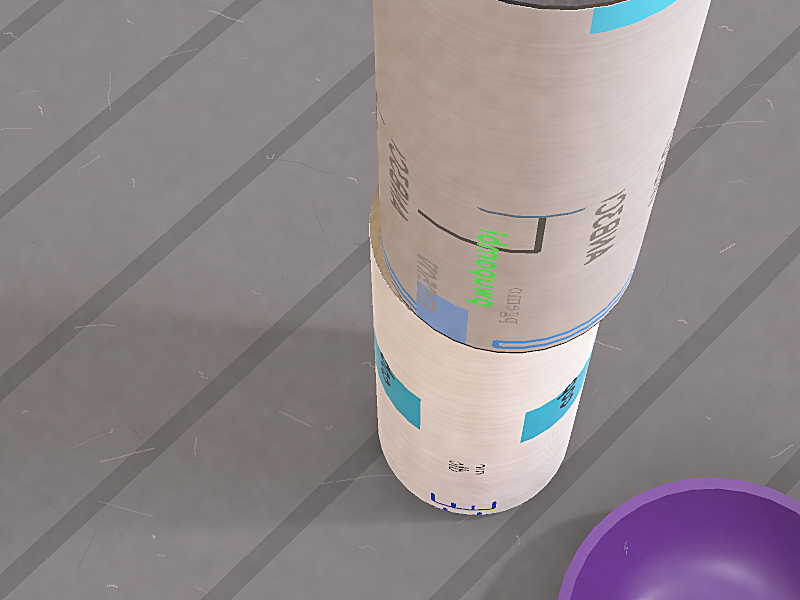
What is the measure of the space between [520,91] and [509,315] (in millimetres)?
83

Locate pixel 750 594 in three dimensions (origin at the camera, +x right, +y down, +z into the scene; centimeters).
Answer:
(9.3, 7.8, 47.0)

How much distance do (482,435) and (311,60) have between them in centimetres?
16.8

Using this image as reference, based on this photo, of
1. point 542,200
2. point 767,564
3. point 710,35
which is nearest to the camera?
point 542,200

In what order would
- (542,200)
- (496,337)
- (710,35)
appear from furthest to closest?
(710,35)
(496,337)
(542,200)

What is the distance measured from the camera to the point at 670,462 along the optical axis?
19.27 inches

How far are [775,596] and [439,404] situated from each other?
4.83 inches

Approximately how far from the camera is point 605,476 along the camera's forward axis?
0.49m

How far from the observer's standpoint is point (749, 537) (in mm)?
468

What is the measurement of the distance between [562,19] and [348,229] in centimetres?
28.0

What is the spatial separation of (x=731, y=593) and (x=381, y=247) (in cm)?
16.3

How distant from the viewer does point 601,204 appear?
29.9 centimetres

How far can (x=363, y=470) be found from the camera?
1.604 feet

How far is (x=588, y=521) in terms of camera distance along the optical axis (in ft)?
1.58

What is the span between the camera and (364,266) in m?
0.51

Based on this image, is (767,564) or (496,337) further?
(767,564)

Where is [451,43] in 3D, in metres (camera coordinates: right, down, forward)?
(0.007, -0.037, 0.255)

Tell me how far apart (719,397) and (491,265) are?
7.78 inches

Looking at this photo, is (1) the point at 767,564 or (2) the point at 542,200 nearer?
(2) the point at 542,200

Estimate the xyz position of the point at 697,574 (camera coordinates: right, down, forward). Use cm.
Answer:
(7.9, 7.3, 47.2)

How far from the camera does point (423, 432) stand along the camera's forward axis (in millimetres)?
430

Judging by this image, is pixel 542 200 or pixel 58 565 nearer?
pixel 542 200

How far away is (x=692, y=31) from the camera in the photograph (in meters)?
0.27
